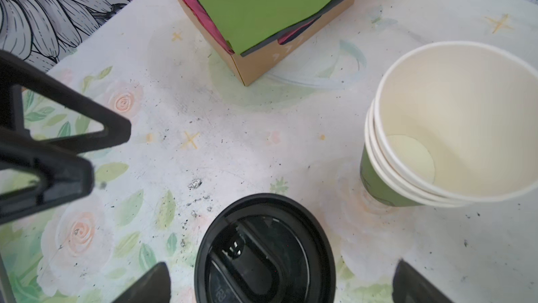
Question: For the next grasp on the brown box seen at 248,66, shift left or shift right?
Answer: left

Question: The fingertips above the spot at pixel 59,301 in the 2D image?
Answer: yes

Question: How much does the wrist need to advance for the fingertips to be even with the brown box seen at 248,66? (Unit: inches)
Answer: 9.6 inches

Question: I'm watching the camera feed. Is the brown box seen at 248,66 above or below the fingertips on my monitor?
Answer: above

